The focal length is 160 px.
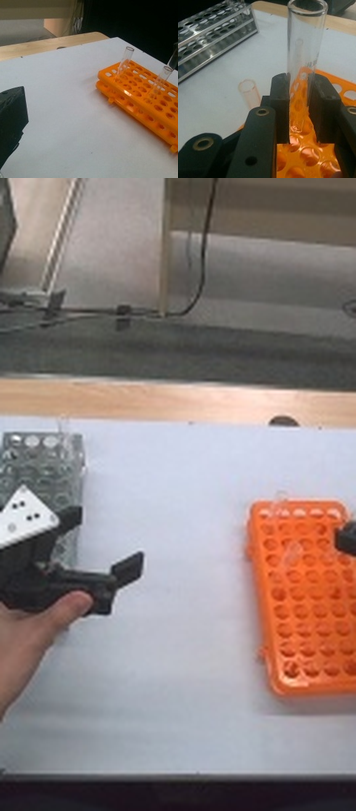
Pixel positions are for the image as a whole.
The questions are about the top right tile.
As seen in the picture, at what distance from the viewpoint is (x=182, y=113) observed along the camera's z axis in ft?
0.987

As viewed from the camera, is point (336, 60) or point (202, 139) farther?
point (336, 60)

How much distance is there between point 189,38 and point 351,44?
0.327 meters

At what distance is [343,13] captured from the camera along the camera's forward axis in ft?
5.812

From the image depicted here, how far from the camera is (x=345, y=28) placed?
400mm

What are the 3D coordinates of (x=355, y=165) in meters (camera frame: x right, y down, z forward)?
(0.036, 0.032, 0.062)

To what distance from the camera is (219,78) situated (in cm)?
34.4

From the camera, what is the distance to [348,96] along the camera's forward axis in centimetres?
19.2

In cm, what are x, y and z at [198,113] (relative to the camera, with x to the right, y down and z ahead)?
(-11.6, 4.2, 29.3)

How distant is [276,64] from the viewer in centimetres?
33.3

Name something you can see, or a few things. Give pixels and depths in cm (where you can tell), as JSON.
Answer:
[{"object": "clear glass test tube", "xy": [304, 52]}, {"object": "metal rack", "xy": [199, 41], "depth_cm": 35.7}]

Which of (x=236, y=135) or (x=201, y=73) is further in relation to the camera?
(x=201, y=73)

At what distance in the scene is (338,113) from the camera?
0.074 m

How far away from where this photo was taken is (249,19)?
1.320ft

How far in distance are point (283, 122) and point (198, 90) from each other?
0.950 ft

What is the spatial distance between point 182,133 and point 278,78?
0.236m

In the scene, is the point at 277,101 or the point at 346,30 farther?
the point at 346,30

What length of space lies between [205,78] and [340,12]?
1.804 m
